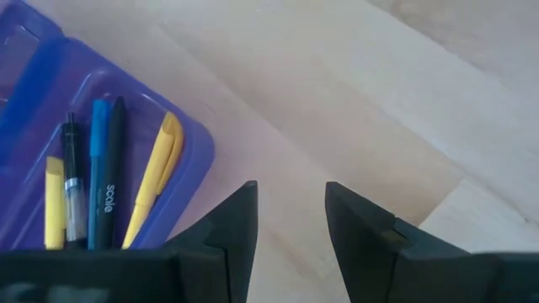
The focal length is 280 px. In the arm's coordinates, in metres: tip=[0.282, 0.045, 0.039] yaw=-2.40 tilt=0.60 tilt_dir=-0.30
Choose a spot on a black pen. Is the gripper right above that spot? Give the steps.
Black pen: pixel (107, 200)
Going straight down, the gripper lands at: (316, 198)
Gap right in the picture ~ -0.138 m
Gap up in the picture ~ -0.004 m
Picture right, in the arm's axes = (cos(yaw), sin(yaw)) = (cos(-2.40), sin(-2.40)) = (-0.737, -0.675)
Picture up, in the arm's axes = (-sin(yaw), cos(yaw)) = (0.675, -0.737)
Move = gap right * picture right + gap up * picture up = -0.138 * (-0.737, -0.675) + (-0.004) * (0.675, -0.737) = (0.099, 0.096) m
Goal = tip + move = (0.282, 0.045) + (0.099, 0.096) = (0.381, 0.141) m
Distance to move = sqrt(0.099**2 + 0.096**2) = 0.138 m
Lined up (within 0.02 m)? 0.138 >= 0.02, so no
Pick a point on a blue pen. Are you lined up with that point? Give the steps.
Blue pen: pixel (102, 105)
Going straight down, the gripper lands at: (316, 198)
Gap right in the picture ~ -0.149 m
Gap up in the picture ~ 0.064 m
Picture right, in the arm's axes = (cos(yaw), sin(yaw)) = (cos(-2.40), sin(-2.40)) = (-0.737, -0.675)
Picture up, in the arm's axes = (-sin(yaw), cos(yaw)) = (0.675, -0.737)
Move = gap right * picture right + gap up * picture up = -0.149 * (-0.737, -0.675) + 0.064 * (0.675, -0.737) = (0.153, 0.053) m
Goal = tip + move = (0.282, 0.045) + (0.153, 0.053) = (0.435, 0.098) m
Distance to move = sqrt(0.153**2 + 0.053**2) = 0.162 m
Lined up (within 0.02 m)? 0.162 >= 0.02, so no
